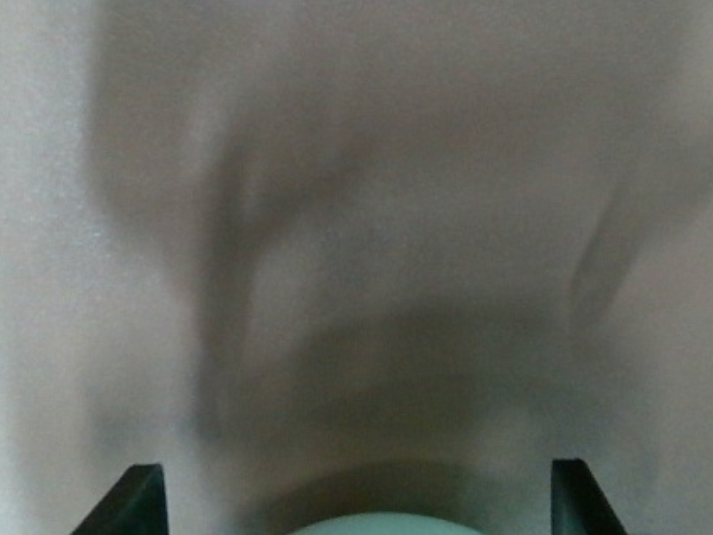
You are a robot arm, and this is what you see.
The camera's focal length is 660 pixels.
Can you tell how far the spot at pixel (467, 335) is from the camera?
about 16.9 cm

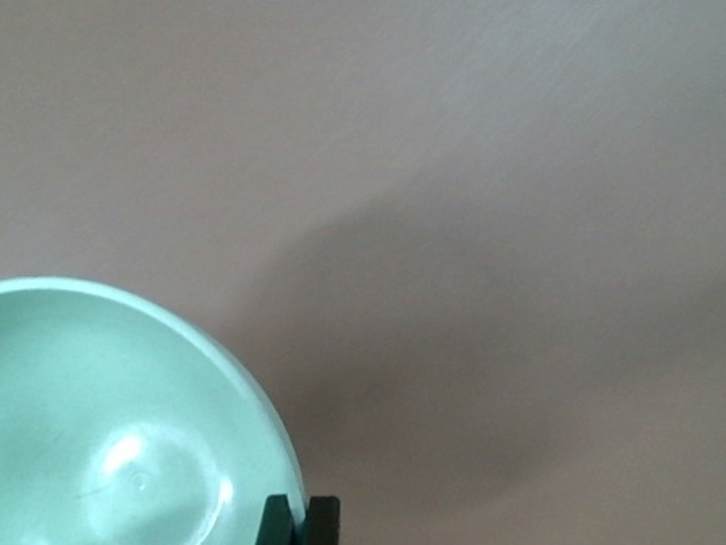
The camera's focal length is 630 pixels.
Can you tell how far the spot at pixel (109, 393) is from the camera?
about 17.0 cm

